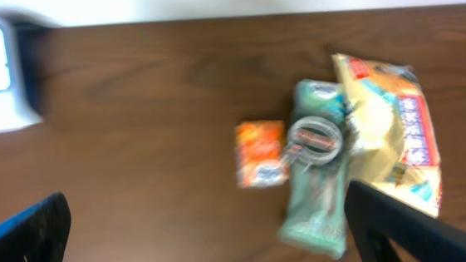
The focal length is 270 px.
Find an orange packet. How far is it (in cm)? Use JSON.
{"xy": [258, 153], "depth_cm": 32.6}
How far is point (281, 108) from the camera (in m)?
0.373
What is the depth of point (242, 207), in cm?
33.7
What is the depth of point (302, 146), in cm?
30.5
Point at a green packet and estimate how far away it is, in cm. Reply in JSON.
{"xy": [314, 182], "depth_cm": 31.1}
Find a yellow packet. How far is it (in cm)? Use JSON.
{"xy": [398, 129], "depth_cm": 29.4}
